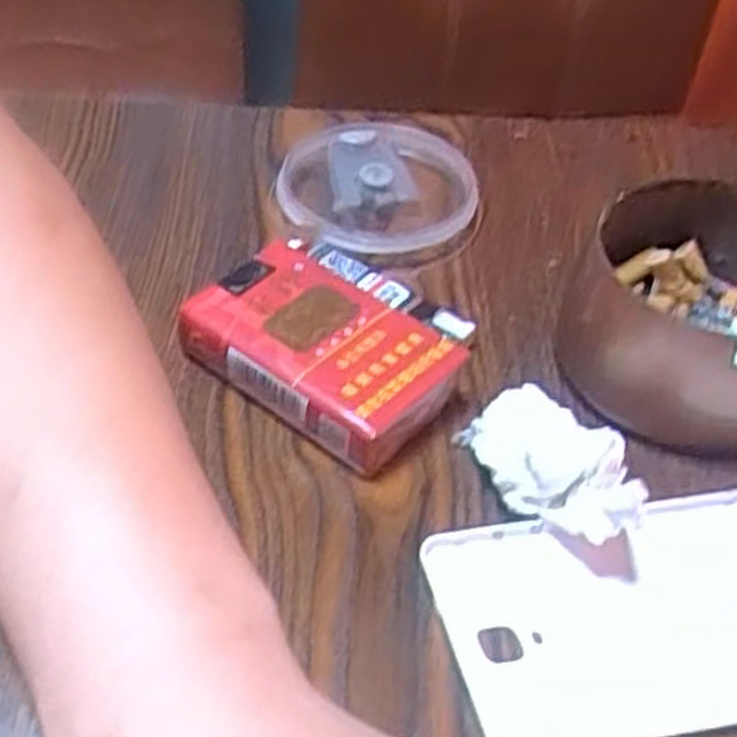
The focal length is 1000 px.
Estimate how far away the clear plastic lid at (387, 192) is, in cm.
40.9
